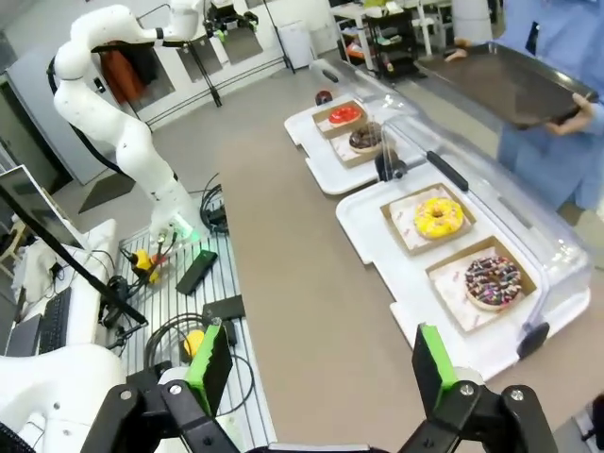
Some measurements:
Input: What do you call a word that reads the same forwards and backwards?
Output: A palindrome
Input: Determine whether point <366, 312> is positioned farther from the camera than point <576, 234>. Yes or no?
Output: Yes
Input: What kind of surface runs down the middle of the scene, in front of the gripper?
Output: It is a flat, plain brown tabletop.
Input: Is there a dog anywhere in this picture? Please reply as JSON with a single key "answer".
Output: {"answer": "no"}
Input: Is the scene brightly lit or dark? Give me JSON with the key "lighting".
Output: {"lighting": "bright"}
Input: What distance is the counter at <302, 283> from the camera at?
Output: That's 63.7 centimetres.
